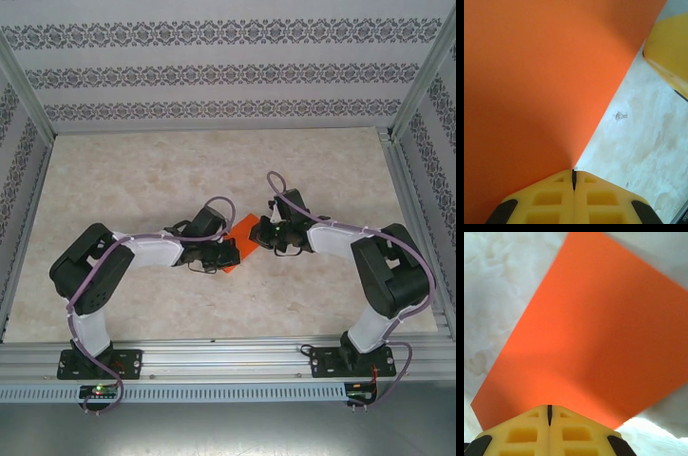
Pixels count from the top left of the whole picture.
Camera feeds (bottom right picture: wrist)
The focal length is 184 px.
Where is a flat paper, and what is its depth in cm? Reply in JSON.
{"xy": [601, 334], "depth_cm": 9.7}
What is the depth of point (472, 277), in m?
0.177
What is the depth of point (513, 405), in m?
0.159
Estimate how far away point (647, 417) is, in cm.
9.3
